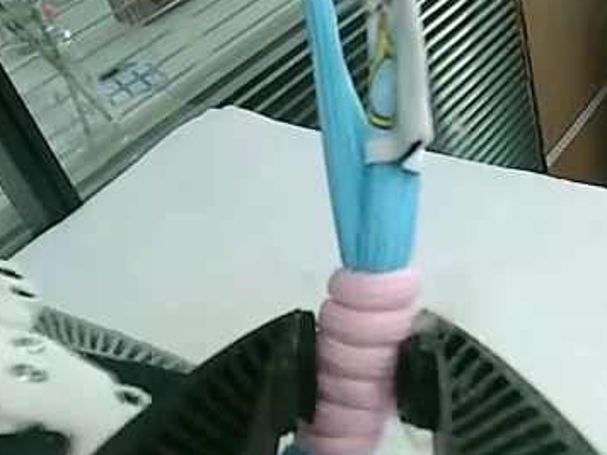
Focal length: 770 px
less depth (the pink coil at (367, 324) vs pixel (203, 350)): pink coil at (367, 324)
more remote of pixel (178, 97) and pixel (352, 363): pixel (178, 97)
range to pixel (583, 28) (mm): 1310
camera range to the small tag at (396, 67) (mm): 116
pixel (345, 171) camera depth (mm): 121
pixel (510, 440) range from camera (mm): 95
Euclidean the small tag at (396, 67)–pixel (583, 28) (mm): 1328
